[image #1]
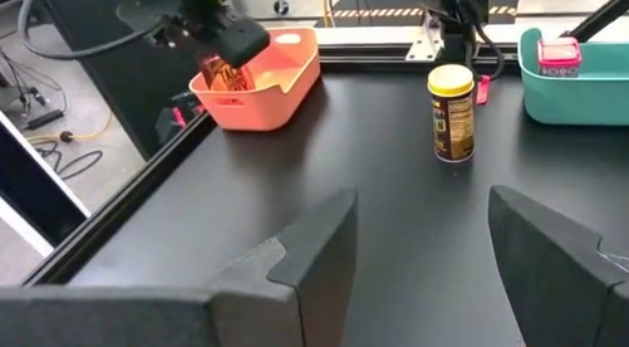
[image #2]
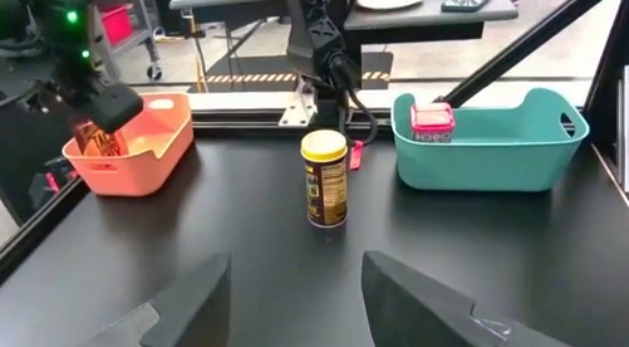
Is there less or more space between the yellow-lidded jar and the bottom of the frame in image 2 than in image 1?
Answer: less
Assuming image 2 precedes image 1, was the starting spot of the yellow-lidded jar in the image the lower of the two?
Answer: yes
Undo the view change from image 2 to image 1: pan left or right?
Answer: right
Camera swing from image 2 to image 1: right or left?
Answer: left
